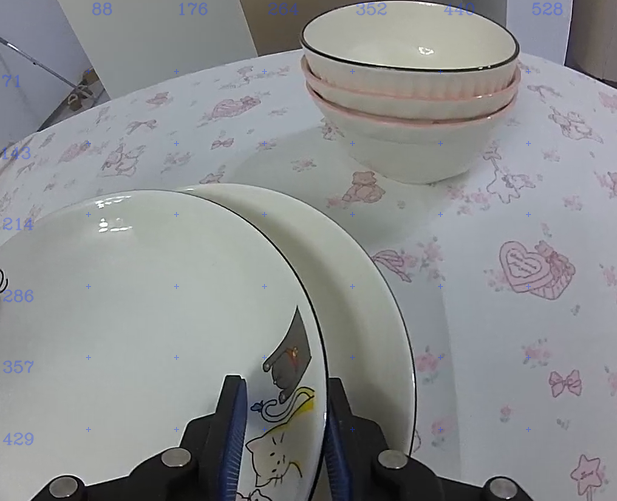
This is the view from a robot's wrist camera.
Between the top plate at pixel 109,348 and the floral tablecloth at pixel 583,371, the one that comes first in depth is the floral tablecloth.
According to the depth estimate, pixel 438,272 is 17.4 cm from the camera.
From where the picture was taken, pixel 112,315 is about 16.1 cm away.
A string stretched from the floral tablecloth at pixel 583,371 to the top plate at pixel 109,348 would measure 22.3 cm.
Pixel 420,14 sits 19.6 cm from the camera.
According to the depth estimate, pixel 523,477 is 10.8 cm from the camera.
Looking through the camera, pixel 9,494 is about 10.8 cm away.
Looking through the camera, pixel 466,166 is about 19.1 cm away.
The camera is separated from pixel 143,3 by 123.3 cm.
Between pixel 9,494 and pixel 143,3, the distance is 173.3 cm.
